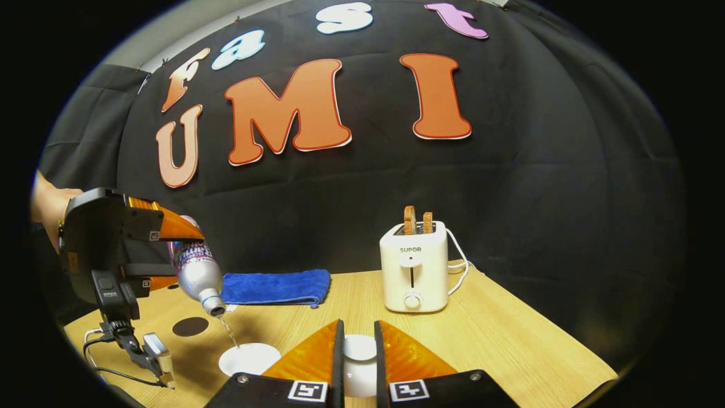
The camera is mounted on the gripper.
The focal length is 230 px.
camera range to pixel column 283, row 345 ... 0.27 m
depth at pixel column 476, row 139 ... 0.50 m
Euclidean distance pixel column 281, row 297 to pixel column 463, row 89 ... 0.74 m
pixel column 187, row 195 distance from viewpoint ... 0.57 m
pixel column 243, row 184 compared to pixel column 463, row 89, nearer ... Pixel column 463, row 89
